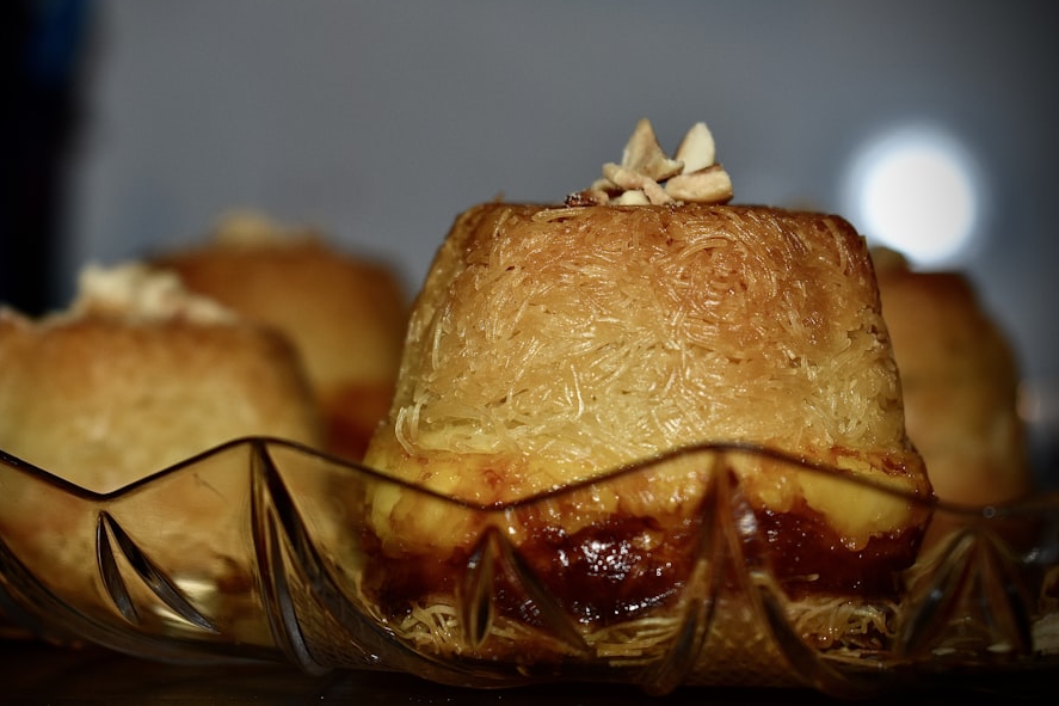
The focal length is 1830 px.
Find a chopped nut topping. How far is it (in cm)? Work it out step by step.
Pixel: (660, 172)
Edges: (566, 198), (721, 165)
Size in the image = √((721 - 566)² + (198 - 165)²) = 158 px
Real size ≈ 2.0 cm
Depth = focal length × real size / size in the image = 1830 × 2.0 / 158 = 23.2 cm
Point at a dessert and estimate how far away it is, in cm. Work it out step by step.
Pixel: (633, 393)
Edges: (370, 465), (891, 364)
Size in the image = √((891 - 370)² + (465 - 364)²) = 531 px
Real size ≈ 6.1 cm
Depth = focal length × real size / size in the image = 1830 × 6.1 / 531 = 21.0 cm
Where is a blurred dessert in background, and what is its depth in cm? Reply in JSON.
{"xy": [128, 381], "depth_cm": 26.7}
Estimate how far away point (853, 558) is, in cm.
20.8
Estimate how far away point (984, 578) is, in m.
0.205
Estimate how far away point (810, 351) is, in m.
0.213
